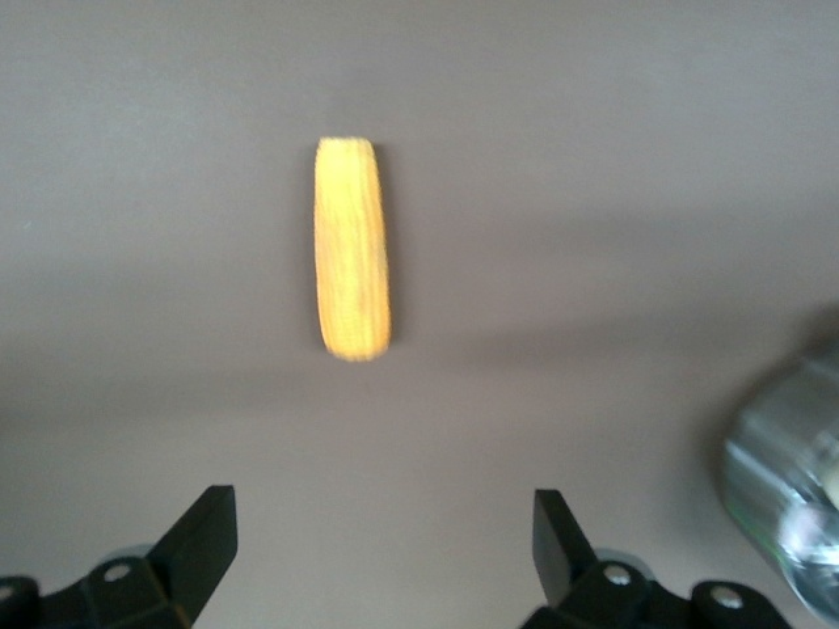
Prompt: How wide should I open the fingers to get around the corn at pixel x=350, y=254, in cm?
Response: Probably around 4.7 centimetres.

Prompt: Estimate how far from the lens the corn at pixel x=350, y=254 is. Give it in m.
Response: Roughly 0.341 metres from the viewpoint.

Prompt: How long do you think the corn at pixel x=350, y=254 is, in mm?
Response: close to 154 millimetres

